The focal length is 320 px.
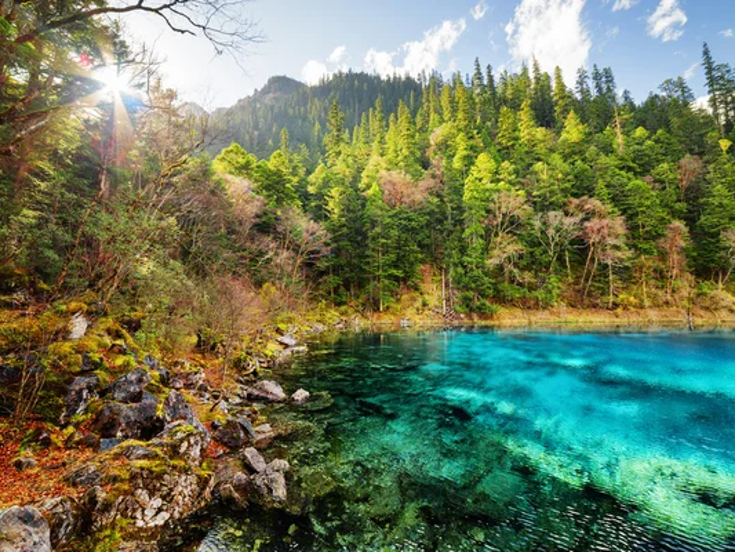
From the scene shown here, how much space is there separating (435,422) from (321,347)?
12662 millimetres

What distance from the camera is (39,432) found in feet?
18.1

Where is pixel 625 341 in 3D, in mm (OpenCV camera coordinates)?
(18199, 4614, 22943)

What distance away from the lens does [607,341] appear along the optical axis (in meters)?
23.1

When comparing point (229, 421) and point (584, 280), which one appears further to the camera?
point (584, 280)

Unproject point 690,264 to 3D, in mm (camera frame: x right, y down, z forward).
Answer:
(35620, -1320, 36017)

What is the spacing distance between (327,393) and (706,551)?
943 cm

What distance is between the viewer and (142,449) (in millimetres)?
5277

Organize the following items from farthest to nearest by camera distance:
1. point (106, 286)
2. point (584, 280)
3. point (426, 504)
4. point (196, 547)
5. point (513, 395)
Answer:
point (584, 280) → point (513, 395) → point (106, 286) → point (426, 504) → point (196, 547)

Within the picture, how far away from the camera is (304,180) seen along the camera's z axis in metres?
40.6

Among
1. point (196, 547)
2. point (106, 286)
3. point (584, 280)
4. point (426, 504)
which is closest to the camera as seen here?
point (196, 547)

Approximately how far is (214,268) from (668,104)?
264 feet

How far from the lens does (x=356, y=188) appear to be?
42.1 metres

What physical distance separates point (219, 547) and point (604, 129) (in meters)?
67.8

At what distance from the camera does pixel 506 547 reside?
4587 mm

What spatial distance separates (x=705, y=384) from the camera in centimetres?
1349

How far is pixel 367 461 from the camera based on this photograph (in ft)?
23.0

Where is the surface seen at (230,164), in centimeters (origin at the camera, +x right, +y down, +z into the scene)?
(-1381, -1123, 3194)

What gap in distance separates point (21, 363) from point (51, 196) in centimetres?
636

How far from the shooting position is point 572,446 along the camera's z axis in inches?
322

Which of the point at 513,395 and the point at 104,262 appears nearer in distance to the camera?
the point at 104,262

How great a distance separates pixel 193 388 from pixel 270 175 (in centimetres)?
2817

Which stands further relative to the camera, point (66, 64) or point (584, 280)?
point (584, 280)
